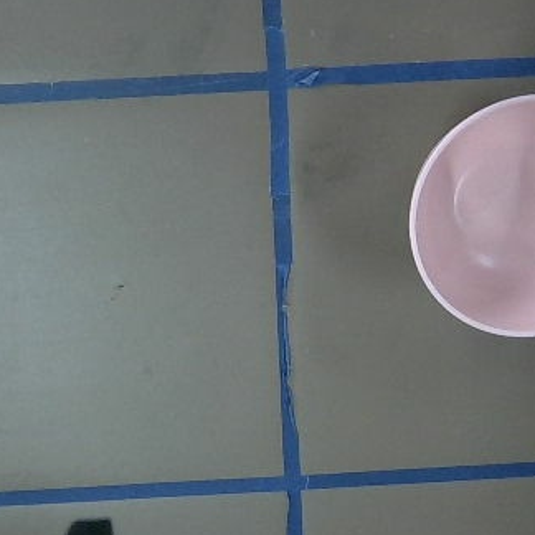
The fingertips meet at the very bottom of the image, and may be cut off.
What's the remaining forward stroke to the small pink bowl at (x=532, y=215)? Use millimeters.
I'd say 269 millimeters.
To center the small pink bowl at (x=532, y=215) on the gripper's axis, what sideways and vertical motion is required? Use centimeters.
You'd move 12 centimeters right and 5 centimeters up.
